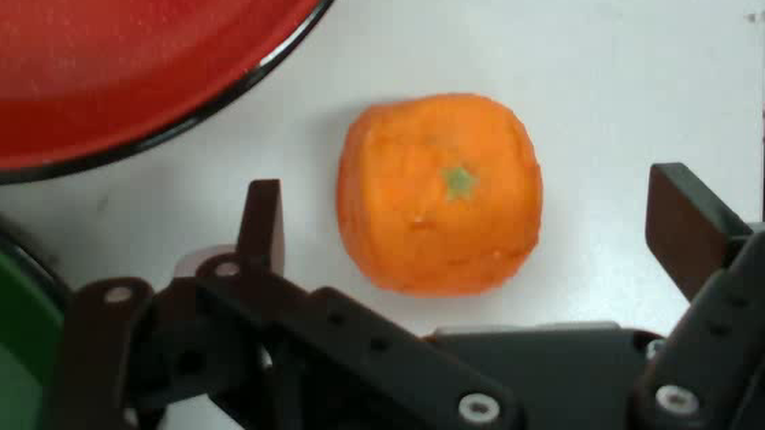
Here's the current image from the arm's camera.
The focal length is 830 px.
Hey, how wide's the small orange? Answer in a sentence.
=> I'd say 5.7 cm.
